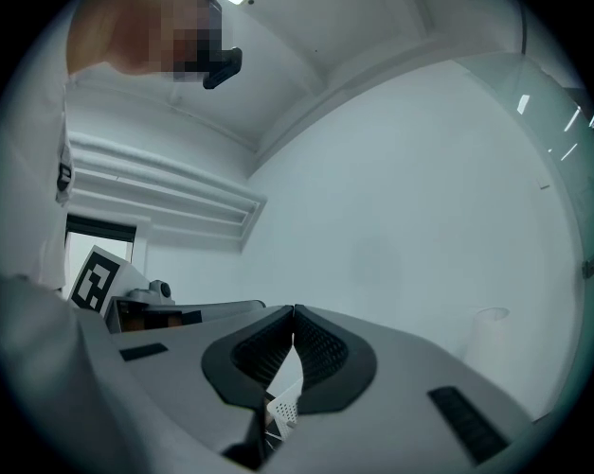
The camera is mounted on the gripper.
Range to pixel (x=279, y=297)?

105.0cm

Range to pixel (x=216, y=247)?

133.0cm

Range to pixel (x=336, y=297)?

76.1cm

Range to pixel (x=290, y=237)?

106.0cm

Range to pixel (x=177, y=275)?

98.1cm

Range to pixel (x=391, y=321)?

55.0cm

